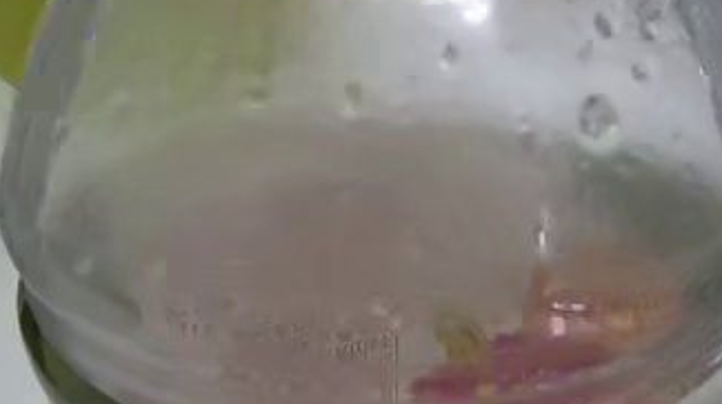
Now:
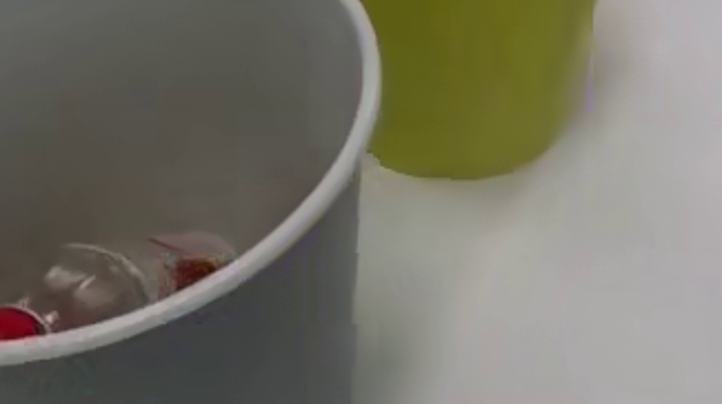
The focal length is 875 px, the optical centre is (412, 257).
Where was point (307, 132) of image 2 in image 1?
out of view
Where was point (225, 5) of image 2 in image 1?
out of view
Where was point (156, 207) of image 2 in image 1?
out of view
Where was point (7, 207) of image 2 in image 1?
out of view
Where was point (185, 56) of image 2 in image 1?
out of view
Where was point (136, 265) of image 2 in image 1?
out of view
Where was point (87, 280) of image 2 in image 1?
out of view
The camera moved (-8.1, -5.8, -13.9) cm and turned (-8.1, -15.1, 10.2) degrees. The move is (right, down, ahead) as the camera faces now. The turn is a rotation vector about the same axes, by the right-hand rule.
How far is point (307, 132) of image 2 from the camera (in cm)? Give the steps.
In image 1: out of view, so can't triangulate
Depth ≈ 37.1 cm
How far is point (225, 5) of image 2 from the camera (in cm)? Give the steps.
In image 1: out of view, so can't triangulate
Depth ≈ 35.2 cm
